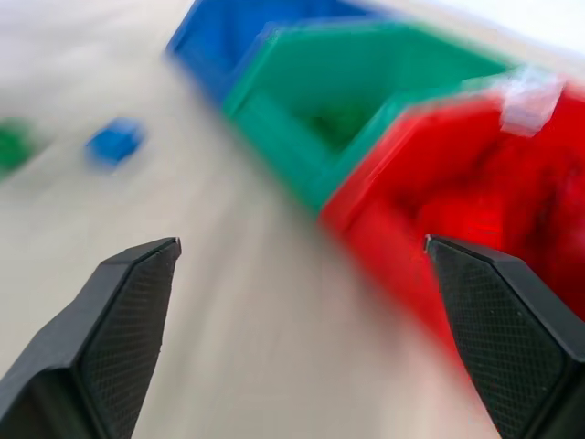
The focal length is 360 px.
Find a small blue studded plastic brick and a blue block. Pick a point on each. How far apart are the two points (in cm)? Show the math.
Small blue studded plastic brick: at (119, 141), depth ≈ 24.2 cm
Blue block: at (220, 36), depth ≈ 32.7 cm
Gap in the image plane ≈ 12.6 cm
Depth gap = 32.7 − 24.2 = 8.5 cm
Total distance = √(gap in the image plane² + depth gap²) = √(12.6² + 8.5²) = 15.2 cm
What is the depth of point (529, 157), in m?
0.215
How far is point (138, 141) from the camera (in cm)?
25.6
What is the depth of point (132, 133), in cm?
24.9
